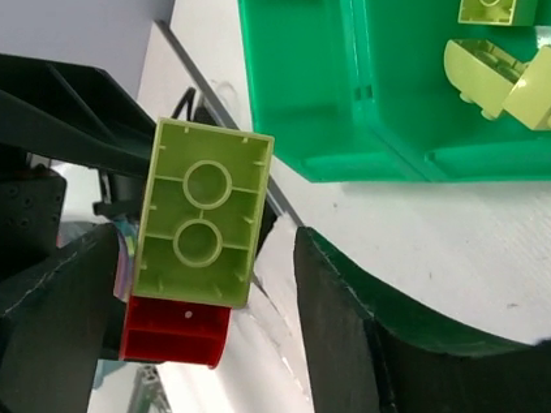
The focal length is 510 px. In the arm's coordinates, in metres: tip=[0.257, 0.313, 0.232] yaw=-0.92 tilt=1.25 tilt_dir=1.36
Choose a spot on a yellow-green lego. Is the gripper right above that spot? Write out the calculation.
Yellow-green lego: at (201, 214)
Where the gripper would land: (204, 233)
Error right in the image ≈ 0.011 m
Error up in the image ≈ 0.008 m
Image right, in the arm's axes = (cos(yaw), sin(yaw)) = (cos(-0.92), sin(-0.92)) = (0.606, -0.796)
Image up, in the arm's axes = (-sin(yaw), cos(yaw)) = (0.796, 0.606)
Move = error right * image right + error up * image up = 0.011 * (0.606, -0.796) + 0.008 * (0.796, 0.606) = (0.013, -0.004) m
Goal = tip + move = (0.257, 0.313) + (0.013, -0.004) = (0.270, 0.309) m
Length of the move = sqrt(0.013^2 + (-0.004)^2) = 0.014 m
Lined up (within 0.02 m)? 0.014 < 0.02, so yes
